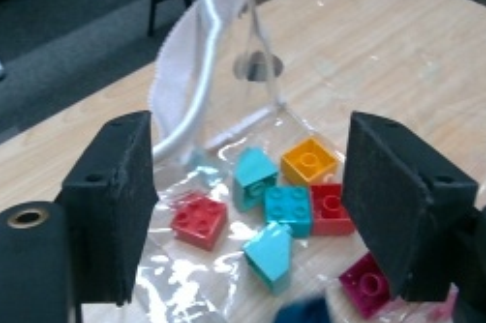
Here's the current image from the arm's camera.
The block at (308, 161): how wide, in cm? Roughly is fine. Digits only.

4

